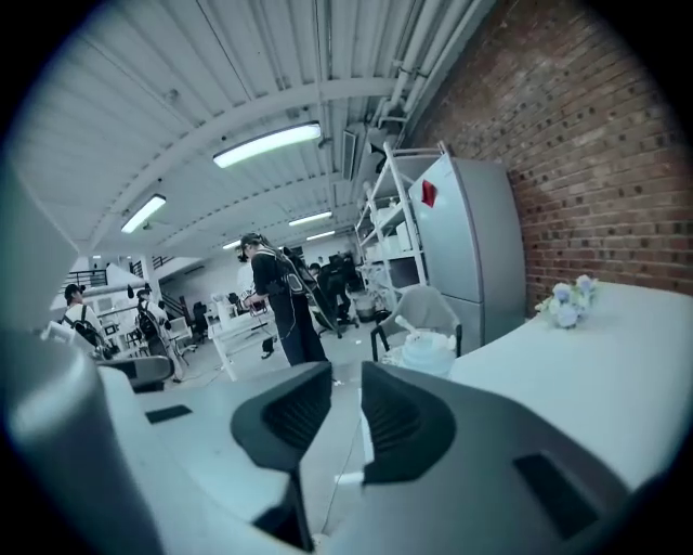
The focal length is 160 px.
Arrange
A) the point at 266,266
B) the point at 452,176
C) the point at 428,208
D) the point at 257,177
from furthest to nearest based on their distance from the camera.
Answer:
the point at 257,177 > the point at 266,266 > the point at 428,208 > the point at 452,176

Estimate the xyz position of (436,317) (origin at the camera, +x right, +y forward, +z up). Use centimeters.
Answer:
(56.3, 94.4, -23.1)

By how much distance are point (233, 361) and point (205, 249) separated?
10.809 feet

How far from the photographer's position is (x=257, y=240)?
4.255 ft

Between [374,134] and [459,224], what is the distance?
69.99 inches

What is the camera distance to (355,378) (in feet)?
4.689

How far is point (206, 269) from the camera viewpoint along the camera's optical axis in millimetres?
3670

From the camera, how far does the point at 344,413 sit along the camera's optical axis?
1.044 meters

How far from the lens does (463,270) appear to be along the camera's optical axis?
84.6cm

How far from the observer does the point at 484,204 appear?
2.379ft

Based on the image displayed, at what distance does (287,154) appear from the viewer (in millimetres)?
2080

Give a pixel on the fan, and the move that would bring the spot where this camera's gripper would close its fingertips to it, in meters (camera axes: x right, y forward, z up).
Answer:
(430, 352), offset (0.145, 0.137, -0.068)

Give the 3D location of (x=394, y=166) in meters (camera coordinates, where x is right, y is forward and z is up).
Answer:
(0.400, 1.199, 0.971)

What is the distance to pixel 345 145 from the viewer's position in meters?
1.941

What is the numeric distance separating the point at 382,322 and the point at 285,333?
808 millimetres

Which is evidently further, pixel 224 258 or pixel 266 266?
pixel 224 258

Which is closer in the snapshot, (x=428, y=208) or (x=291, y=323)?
(x=428, y=208)

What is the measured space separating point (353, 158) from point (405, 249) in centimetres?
175.1
